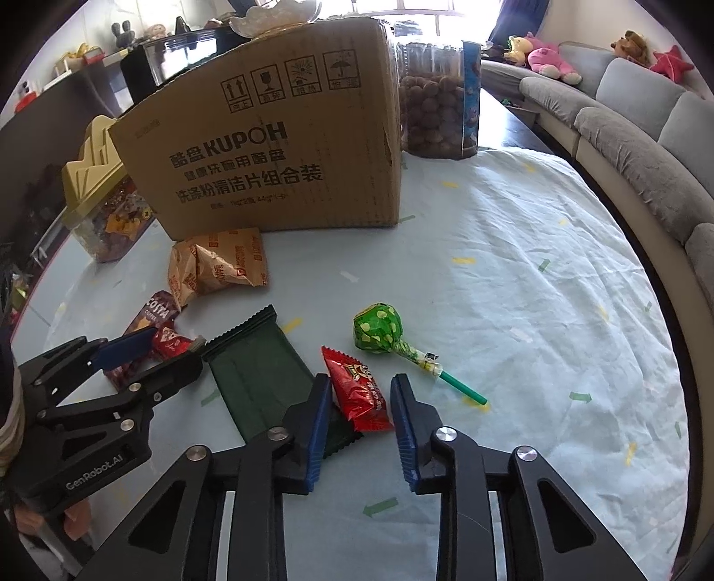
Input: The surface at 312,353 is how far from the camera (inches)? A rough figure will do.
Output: Looks like 6 inches.
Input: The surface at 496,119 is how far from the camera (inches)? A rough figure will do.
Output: Looks like 14 inches.
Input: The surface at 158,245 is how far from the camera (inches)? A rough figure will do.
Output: Looks like 10 inches.
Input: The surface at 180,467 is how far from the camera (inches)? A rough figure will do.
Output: Looks like 2 inches.
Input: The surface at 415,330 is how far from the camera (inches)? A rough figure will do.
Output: Looks like 6 inches.
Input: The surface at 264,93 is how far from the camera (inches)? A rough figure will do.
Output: Looks like 4 inches.
